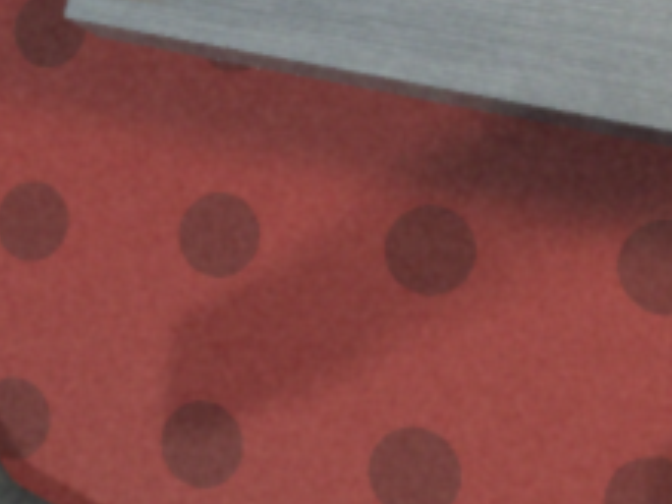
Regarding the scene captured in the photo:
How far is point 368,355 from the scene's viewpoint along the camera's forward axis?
0.186 meters

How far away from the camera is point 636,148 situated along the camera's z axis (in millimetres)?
180

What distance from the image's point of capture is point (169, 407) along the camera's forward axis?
19.2 cm

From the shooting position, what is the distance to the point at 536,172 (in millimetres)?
182

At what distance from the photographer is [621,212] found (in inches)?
7.07

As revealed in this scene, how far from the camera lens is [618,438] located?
17.8 cm
